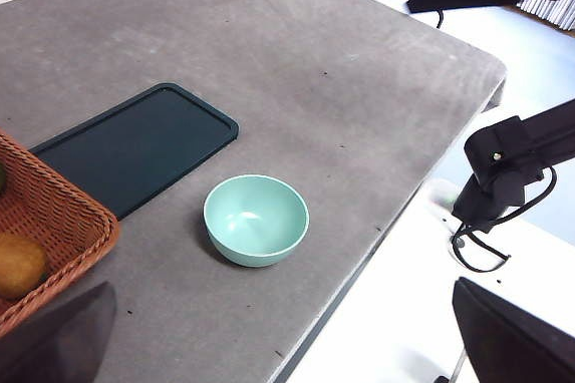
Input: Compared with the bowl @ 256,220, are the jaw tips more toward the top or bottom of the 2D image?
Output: Bottom
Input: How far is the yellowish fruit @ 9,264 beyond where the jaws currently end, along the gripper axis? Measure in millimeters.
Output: Roughly 269 millimeters
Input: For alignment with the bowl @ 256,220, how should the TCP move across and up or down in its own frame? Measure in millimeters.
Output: Left: 39 millimeters and down: 172 millimeters
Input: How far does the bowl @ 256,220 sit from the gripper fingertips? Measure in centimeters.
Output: Roughly 44.9 centimeters
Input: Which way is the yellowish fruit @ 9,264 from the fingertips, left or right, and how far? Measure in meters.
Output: Left: 0.260 meters
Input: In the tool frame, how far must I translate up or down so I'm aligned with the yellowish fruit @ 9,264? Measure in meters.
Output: Down: 0.150 meters
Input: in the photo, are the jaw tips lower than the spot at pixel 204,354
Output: No
